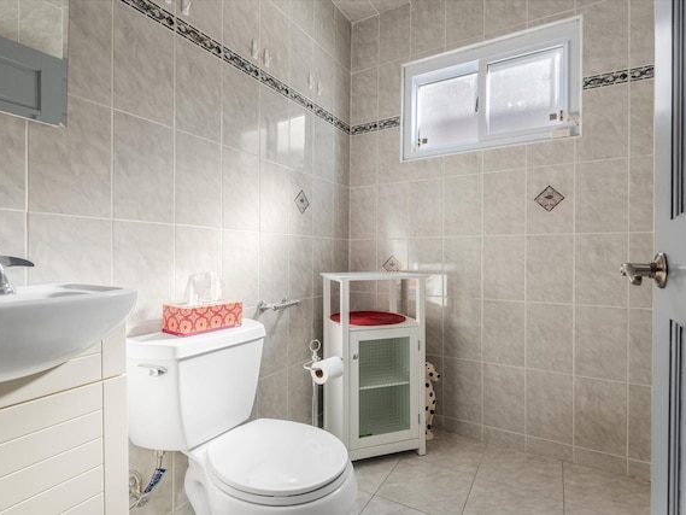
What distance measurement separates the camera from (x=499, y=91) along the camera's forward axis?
84.2 inches

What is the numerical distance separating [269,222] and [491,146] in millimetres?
1259

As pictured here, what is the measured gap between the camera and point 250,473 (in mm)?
1052

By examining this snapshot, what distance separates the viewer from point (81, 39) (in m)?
1.10

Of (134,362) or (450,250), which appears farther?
(450,250)

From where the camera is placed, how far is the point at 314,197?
6.99ft

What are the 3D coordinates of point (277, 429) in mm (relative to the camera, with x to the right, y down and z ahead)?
(-222, 586, 1307)

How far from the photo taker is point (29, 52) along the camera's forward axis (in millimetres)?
999

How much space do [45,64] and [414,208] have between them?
176 centimetres

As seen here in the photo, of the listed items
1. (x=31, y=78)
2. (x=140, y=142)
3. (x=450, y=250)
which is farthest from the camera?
(x=450, y=250)

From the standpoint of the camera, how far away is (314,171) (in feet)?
7.00

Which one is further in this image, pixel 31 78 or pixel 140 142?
pixel 140 142

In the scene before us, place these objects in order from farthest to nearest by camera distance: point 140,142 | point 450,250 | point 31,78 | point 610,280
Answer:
point 450,250
point 610,280
point 140,142
point 31,78

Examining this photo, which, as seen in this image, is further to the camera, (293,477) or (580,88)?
(580,88)

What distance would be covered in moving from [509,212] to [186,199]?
157 centimetres

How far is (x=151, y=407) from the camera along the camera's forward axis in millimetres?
1166

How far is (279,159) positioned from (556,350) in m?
1.66

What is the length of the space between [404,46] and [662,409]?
2235 mm

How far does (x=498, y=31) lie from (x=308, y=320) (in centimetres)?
185

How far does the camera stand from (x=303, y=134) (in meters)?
2.04

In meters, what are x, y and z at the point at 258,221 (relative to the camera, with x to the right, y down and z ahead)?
(-0.38, -0.16, 1.75)

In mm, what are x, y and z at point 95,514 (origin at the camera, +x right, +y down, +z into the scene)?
(-547, 568, 849)

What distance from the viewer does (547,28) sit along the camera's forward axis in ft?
6.42
